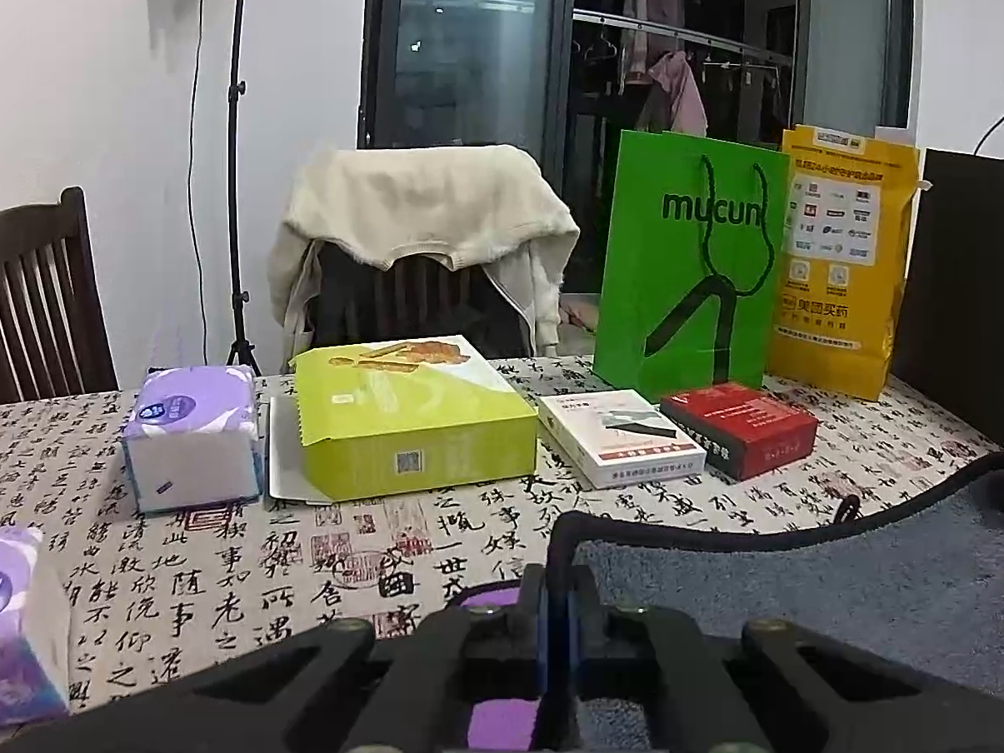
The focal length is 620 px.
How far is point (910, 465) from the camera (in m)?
0.532
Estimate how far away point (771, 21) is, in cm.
273.4
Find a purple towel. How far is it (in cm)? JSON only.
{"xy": [500, 723], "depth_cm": 25.5}
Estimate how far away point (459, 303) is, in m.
1.395
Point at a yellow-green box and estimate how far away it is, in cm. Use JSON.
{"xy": [417, 415], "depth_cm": 43.8}
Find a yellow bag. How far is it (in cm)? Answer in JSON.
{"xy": [851, 189], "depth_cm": 59.8}
